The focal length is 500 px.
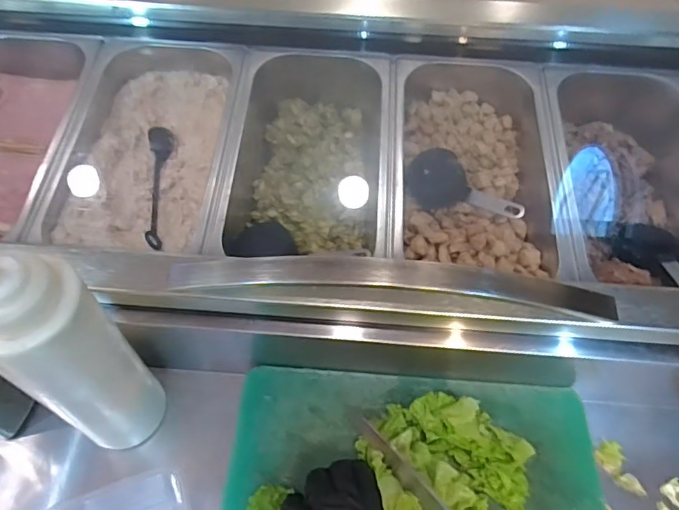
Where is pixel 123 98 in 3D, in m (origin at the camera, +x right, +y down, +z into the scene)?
(-0.256, -0.185, 0.592)

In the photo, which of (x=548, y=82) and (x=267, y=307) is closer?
(x=267, y=307)

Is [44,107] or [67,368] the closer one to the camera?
[67,368]

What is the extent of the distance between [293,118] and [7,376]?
1.376 feet

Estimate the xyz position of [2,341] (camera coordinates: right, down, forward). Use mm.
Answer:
(-198, 51, 293)

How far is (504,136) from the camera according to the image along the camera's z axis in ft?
1.970

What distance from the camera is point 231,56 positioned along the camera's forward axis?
0.592 metres

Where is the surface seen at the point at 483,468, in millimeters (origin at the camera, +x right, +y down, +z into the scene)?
(123, 183, 428)

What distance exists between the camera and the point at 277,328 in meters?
0.486

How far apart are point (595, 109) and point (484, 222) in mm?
299

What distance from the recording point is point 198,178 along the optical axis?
544 mm

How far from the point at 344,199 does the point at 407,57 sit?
18.6 centimetres

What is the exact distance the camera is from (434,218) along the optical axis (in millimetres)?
564

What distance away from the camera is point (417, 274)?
51.0 cm

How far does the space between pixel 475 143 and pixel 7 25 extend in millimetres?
593

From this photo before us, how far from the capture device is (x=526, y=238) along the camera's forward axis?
54.5 cm

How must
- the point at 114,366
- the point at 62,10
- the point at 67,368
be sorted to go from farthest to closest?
the point at 62,10, the point at 114,366, the point at 67,368

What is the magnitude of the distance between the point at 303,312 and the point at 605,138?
436 millimetres

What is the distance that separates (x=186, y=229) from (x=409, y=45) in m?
0.343

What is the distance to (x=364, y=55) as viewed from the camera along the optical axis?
59.6 centimetres

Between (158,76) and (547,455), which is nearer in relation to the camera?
(547,455)

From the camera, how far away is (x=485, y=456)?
1.402 ft

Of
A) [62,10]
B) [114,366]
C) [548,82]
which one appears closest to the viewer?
[114,366]
